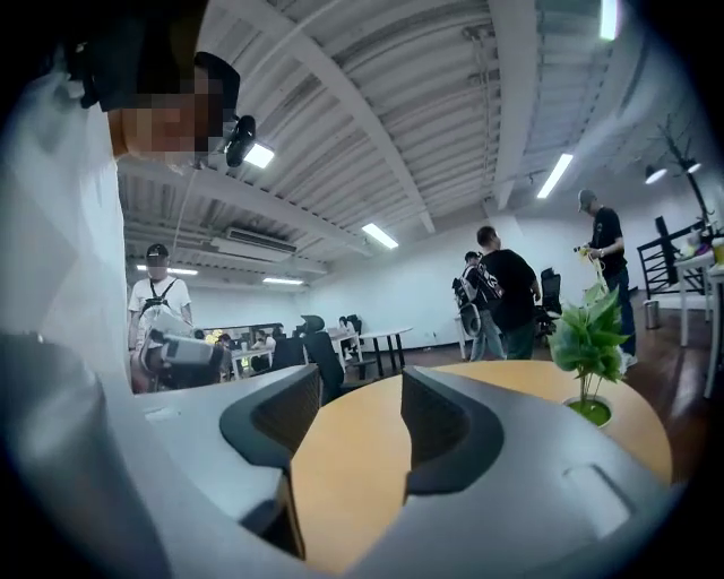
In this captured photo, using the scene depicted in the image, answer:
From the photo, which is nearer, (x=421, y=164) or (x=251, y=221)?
(x=421, y=164)

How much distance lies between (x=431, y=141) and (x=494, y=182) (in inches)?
73.93

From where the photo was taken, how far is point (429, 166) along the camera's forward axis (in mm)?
2269

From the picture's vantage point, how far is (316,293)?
612.7cm

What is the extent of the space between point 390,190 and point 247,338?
5.705m

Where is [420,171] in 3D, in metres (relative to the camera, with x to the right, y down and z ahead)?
(0.961, -1.869, 2.363)

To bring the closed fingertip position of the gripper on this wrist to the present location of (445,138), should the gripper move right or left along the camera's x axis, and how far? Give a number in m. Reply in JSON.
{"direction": "right", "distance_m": 1.152}

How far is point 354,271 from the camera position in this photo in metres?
5.313

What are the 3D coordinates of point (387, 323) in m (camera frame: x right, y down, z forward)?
(0.753, 1.035, 4.692)

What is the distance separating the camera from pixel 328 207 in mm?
2952

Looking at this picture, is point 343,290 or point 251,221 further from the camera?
point 343,290

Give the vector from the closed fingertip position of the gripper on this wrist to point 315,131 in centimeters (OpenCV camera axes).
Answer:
(-49.9, -178.4, 137.0)

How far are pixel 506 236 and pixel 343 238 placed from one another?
12.056ft

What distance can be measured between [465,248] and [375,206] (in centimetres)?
237.6

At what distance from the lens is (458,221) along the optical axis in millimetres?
3736

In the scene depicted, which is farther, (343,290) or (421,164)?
(343,290)

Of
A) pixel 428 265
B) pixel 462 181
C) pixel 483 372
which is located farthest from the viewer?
pixel 428 265

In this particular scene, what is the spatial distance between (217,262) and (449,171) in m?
5.916

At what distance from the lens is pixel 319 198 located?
265.2 centimetres

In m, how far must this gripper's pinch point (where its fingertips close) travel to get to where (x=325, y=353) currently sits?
1.498

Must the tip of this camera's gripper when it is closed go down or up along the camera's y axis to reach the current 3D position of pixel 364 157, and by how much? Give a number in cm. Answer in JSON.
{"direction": "up", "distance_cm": 180.5}

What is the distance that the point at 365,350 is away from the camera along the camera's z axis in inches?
192.62

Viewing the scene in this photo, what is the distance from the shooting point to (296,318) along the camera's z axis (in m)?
5.898

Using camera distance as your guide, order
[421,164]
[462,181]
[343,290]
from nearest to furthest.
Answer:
[421,164]
[462,181]
[343,290]

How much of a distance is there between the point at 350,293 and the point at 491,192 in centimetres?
467.1

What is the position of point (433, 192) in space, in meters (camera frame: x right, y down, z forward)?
(1.434, -1.851, 2.949)

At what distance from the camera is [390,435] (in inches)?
15.85
